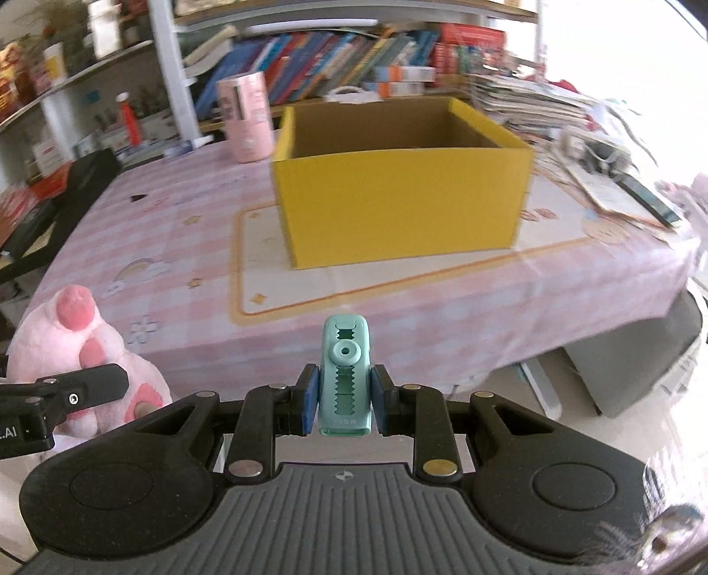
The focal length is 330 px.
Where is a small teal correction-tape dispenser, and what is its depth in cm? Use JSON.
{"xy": [345, 376], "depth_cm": 12.7}
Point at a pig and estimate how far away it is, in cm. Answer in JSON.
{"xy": [84, 350], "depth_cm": 12.2}
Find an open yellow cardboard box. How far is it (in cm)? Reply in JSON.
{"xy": [403, 208], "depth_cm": 29.2}
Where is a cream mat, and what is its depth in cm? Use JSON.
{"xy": [252, 264], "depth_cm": 35.0}
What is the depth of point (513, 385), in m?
1.01
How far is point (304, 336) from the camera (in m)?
0.29
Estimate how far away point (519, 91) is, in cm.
53.1
